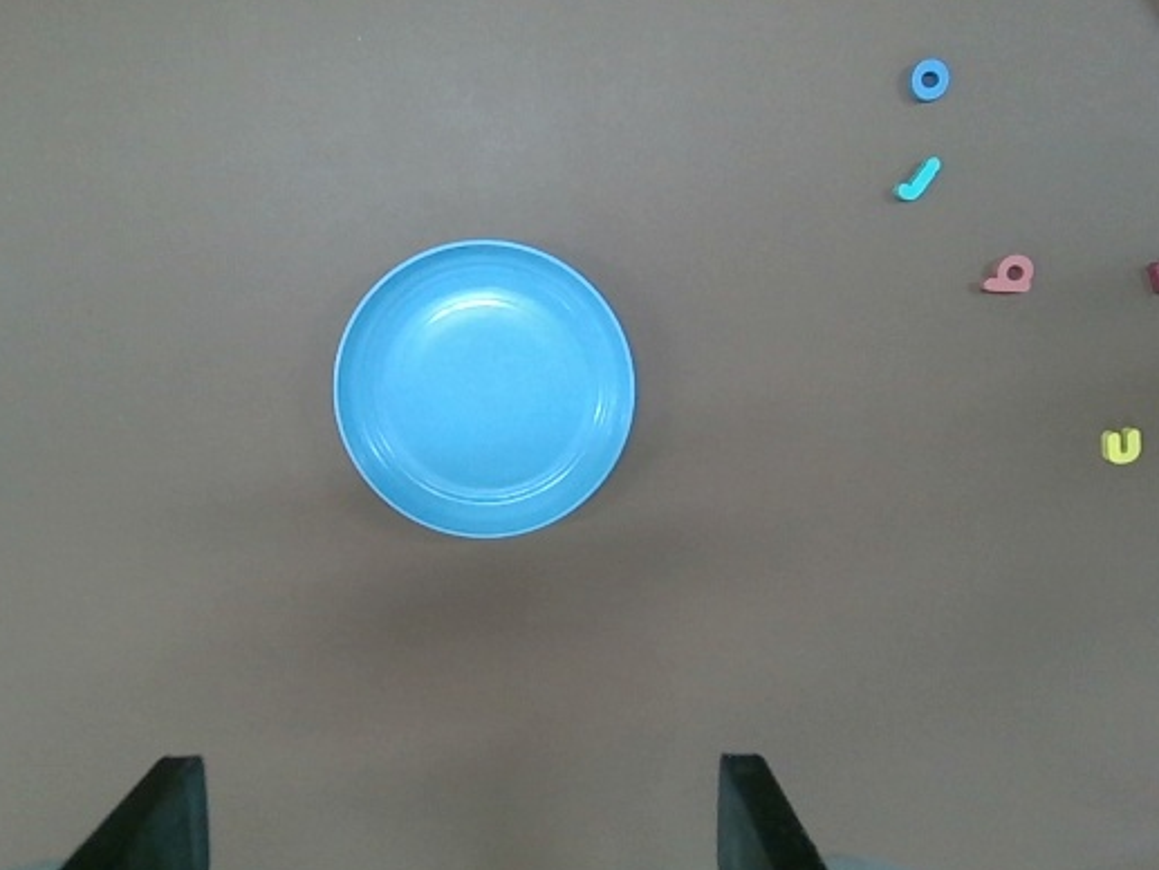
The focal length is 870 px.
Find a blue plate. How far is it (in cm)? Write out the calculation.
Pixel: (485, 389)
Edge pixels: (332, 389), (635, 389)
Span in pixels = 635 - 332 = 303 px
Physical span: about 19.9 cm
Distance from the camera = focal length * physical span / span in pixels = 870 * 19.9 / 303 = 57.1 cm
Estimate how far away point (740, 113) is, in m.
0.565
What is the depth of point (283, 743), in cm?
64.3
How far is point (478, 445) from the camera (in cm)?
59.5
